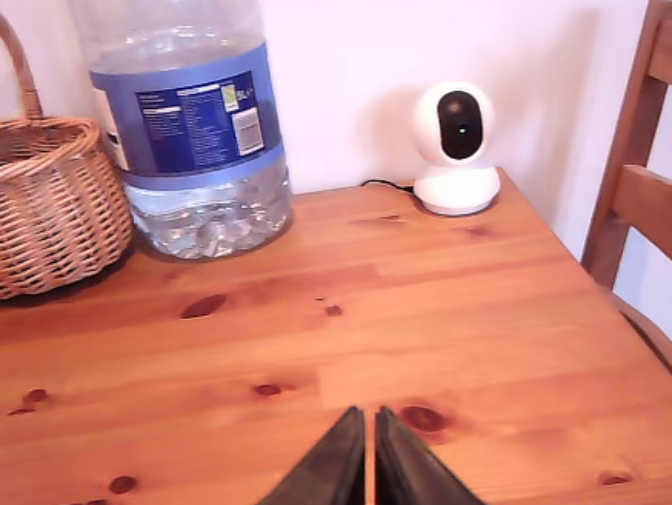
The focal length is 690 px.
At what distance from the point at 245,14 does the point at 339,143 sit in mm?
180

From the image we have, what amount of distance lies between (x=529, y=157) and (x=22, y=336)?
542 mm

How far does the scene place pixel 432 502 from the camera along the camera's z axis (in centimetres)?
9.2

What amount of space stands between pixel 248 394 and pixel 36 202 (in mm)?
257

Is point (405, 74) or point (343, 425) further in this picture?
point (405, 74)

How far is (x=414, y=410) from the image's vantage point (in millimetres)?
424

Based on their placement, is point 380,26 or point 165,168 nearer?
point 165,168

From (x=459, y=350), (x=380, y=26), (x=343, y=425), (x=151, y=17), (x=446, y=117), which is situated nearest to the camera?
(x=343, y=425)

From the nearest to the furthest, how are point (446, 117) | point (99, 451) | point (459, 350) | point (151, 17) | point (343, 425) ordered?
point (343, 425), point (99, 451), point (459, 350), point (151, 17), point (446, 117)

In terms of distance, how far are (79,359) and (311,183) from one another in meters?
0.332

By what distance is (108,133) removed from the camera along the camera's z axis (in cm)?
62.8

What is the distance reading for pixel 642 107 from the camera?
26.22 inches

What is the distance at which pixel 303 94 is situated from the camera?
0.719 meters

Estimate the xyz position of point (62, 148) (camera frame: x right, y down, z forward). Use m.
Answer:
(-0.228, -0.086, 0.596)

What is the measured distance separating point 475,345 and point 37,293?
0.379 meters

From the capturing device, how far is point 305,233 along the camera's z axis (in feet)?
2.236

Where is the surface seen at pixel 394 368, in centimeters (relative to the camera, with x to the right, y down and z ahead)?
(3.9, 7.8, 46.5)

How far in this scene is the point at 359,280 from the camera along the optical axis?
58.1 centimetres

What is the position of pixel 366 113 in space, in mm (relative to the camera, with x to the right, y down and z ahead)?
(32, -146, 736)

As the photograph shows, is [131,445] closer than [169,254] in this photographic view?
Yes

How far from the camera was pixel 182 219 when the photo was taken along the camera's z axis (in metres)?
0.637

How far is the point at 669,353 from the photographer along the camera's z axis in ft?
1.953

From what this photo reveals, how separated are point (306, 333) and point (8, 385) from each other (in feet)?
0.712
